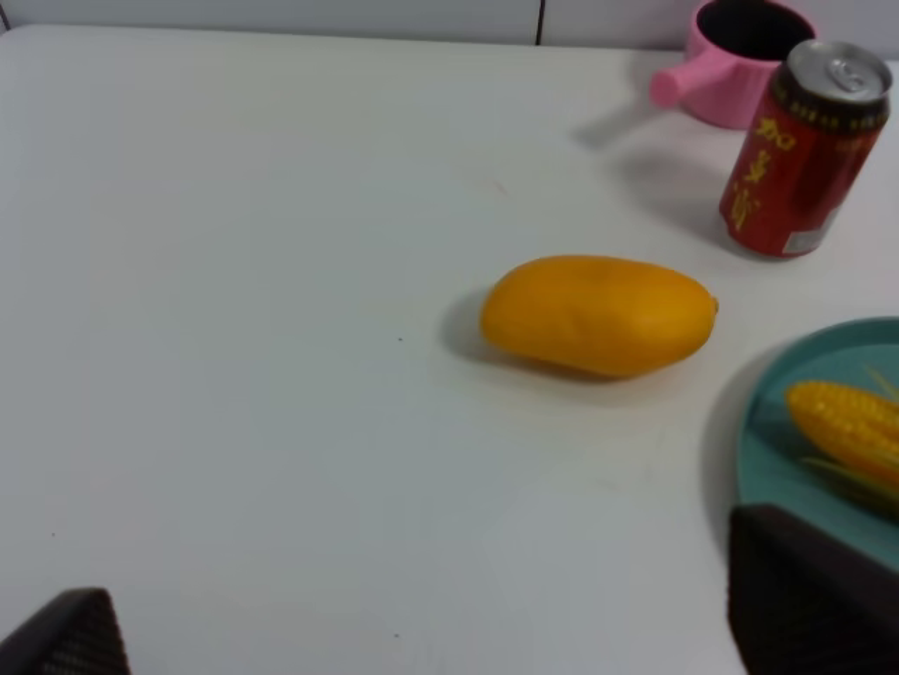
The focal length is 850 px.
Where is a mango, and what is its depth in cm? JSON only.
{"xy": [600, 314], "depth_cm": 43.8}
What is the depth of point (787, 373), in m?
0.48
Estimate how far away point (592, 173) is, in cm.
60.2
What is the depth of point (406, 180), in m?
0.59
